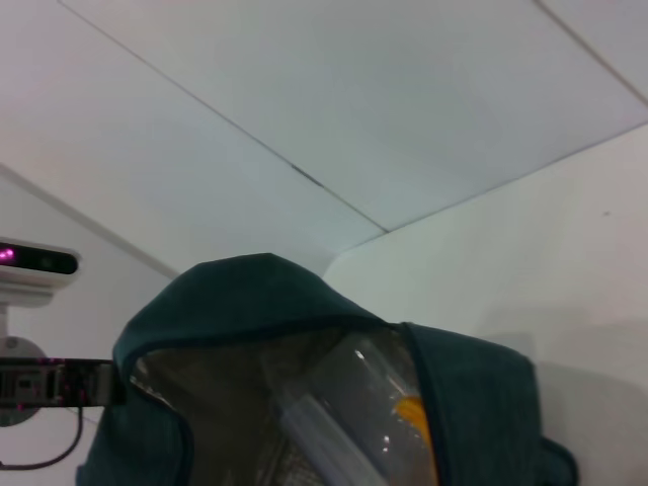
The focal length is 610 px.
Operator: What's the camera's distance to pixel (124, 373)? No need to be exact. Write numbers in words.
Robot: eleven inches
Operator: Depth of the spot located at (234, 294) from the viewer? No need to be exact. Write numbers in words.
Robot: twelve inches
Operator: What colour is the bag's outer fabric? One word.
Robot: Teal
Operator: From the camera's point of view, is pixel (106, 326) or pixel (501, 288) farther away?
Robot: pixel (106, 326)
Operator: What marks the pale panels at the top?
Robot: Thin dark seam lines run between the smooth, pale panels.
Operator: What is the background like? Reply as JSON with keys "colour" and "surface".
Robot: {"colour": "white", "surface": "plain smooth panels"}
